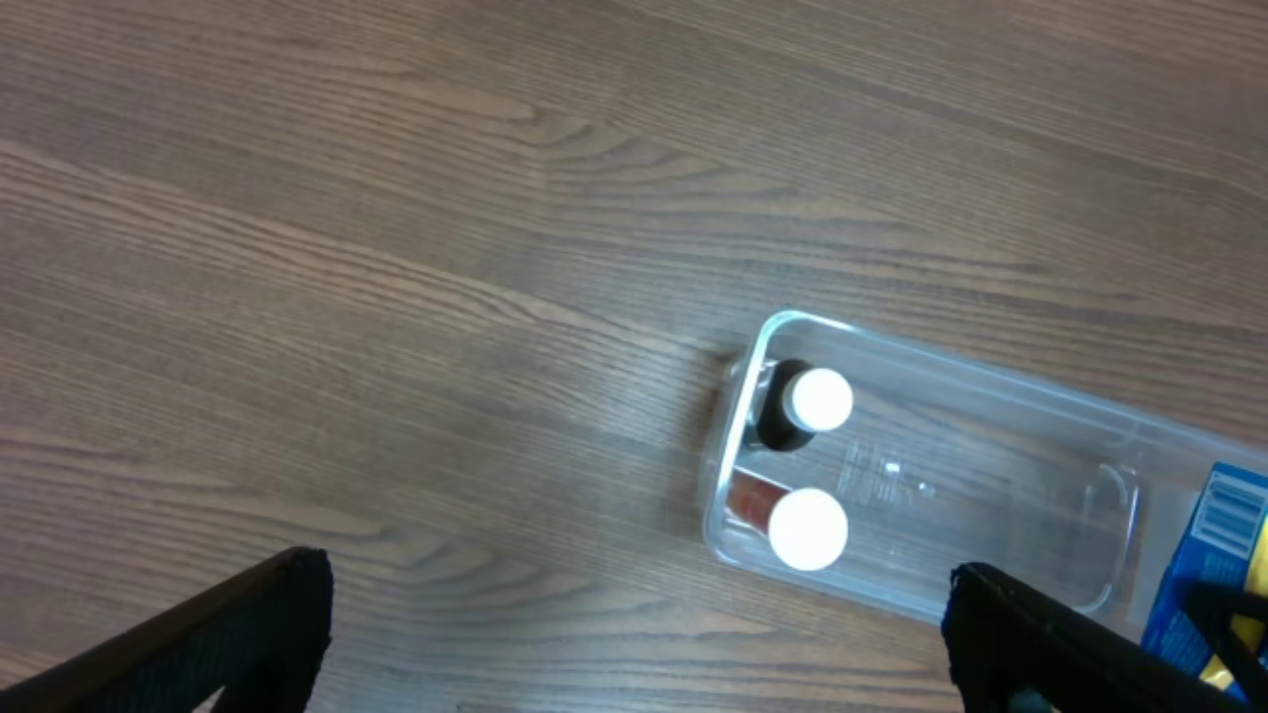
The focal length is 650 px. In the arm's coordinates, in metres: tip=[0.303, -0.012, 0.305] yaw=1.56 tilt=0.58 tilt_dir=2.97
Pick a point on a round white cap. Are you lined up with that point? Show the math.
Round white cap: at (807, 531)
Spot straight below the gripper: (581, 466)
Gap right in the picture ≈ 0.092 m
Gap up in the picture ≈ -0.019 m
Picture right, in the arm's axes = (cos(yaw), sin(yaw)) = (cos(1.56), sin(1.56)) = (0.011, 1.000)
Picture up, in the arm's axes = (-sin(yaw), cos(yaw)) = (-1.000, 0.011)
Move = gap right × picture right + gap up × picture up = 0.092 × (0.011, 1.000) + (-0.019) × (-1.000, 0.011) = (0.020, 0.092) m
Goal = tip + move = (0.303, -0.012) + (0.020, 0.092) = (0.323, 0.080) m
Distance to move = √(0.020² + 0.092²) = 0.094 m
Lined up (within 0.02 m)? 0.094 ≥ 0.02, so no
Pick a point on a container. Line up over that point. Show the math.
Container: at (983, 466)
Spot straight below the gripper: (581, 466)
Gap right in the picture ≈ 0.269 m
Gap up in the picture ≈ 0.001 m
Picture right, in the arm's axes = (cos(yaw), sin(yaw)) = (cos(1.56), sin(1.56)) = (0.011, 1.000)
Picture up, in the arm's axes = (-sin(yaw), cos(yaw)) = (-1.000, 0.011)
Move = gap right × picture right + gap up × picture up = 0.269 × (0.011, 1.000) + 0.001 × (-1.000, 0.011) = (0.002, 0.269) m
Goal = tip + move = (0.303, -0.012) + (0.002, 0.269) = (0.305, 0.257) m
Distance to move = √(0.002² + 0.269²) = 0.269 m
Lined up before the move (within 0.02 m)? 0.269 ≥ 0.02, so no
